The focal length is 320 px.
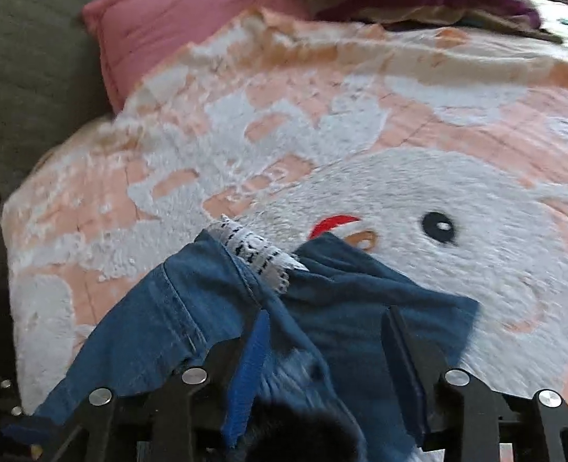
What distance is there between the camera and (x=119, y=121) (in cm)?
48.4

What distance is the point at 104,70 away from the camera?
0.55 metres

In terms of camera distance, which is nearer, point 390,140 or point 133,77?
point 390,140

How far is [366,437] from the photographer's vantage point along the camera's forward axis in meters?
0.12

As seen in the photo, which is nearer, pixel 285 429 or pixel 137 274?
pixel 285 429

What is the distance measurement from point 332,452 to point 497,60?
0.47 meters

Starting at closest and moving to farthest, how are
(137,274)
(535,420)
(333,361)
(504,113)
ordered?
(535,420)
(333,361)
(137,274)
(504,113)

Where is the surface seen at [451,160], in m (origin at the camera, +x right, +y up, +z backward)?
(0.146, 0.063, -0.251)

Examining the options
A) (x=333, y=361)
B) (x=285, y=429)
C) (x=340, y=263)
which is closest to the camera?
(x=285, y=429)

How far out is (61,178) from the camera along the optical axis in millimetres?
429

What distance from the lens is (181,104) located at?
48.6cm

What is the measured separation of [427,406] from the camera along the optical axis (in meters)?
0.06

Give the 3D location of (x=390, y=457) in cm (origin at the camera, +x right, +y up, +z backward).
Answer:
(4.4, -10.1, -11.2)

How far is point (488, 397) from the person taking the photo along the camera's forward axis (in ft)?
0.19

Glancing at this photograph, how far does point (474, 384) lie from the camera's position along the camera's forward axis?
0.06 m

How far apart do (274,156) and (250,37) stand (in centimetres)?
33.9

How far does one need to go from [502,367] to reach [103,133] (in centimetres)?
61.3

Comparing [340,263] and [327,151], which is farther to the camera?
[327,151]

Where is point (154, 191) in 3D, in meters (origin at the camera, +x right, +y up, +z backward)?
(-0.146, 0.045, -0.343)

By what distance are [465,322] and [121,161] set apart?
1.479 feet

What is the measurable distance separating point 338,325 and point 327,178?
153mm

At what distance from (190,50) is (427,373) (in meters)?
0.58

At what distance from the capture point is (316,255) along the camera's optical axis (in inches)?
7.66
